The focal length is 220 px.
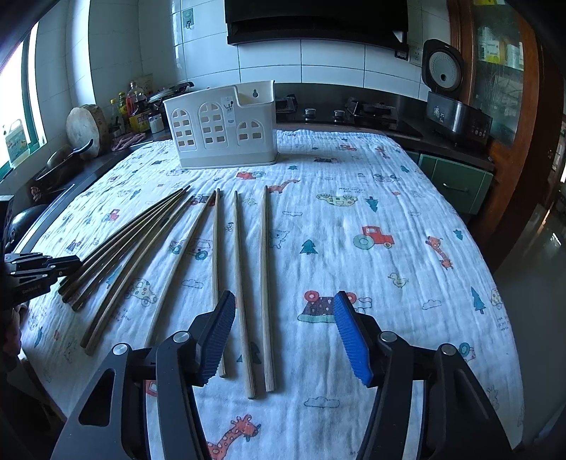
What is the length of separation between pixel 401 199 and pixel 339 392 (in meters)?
0.249

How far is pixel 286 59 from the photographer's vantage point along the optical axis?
0.832 m

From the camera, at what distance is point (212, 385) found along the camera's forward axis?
0.381 feet

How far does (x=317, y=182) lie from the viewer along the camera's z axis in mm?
295

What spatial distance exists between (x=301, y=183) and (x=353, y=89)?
97.4 centimetres

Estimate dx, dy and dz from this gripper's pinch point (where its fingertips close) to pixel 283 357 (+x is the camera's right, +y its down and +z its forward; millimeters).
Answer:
(0, 42, 2)

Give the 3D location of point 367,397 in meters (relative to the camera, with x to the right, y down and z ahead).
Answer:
(0.054, 0.100, 0.105)

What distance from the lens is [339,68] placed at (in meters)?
0.830

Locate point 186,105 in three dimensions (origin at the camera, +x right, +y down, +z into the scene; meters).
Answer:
(-0.158, -0.223, 0.284)

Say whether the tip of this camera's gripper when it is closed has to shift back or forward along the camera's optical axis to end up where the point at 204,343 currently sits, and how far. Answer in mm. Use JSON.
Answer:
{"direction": "back", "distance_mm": 59}

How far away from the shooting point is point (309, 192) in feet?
0.905

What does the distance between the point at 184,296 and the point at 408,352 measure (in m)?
0.168

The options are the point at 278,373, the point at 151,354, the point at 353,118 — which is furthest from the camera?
the point at 353,118

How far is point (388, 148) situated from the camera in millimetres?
418

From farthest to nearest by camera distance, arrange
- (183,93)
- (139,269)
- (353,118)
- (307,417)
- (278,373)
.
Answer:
(183,93) → (353,118) → (139,269) → (278,373) → (307,417)

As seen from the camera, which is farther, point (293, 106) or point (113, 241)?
point (293, 106)

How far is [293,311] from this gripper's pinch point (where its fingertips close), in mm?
34

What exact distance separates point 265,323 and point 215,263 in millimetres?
74

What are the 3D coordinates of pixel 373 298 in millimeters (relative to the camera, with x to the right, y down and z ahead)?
(74, 46, 161)

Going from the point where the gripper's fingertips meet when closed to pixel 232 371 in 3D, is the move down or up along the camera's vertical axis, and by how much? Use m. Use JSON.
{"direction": "down", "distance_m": 0.051}

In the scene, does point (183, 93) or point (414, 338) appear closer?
point (414, 338)

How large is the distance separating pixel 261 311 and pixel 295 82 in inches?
45.24

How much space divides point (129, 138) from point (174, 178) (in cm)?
68.0

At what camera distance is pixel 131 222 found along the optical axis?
0.813 ft

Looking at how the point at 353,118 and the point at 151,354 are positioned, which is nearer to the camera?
the point at 151,354

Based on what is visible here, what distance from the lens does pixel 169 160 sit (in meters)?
0.427

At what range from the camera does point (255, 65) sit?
86.8cm
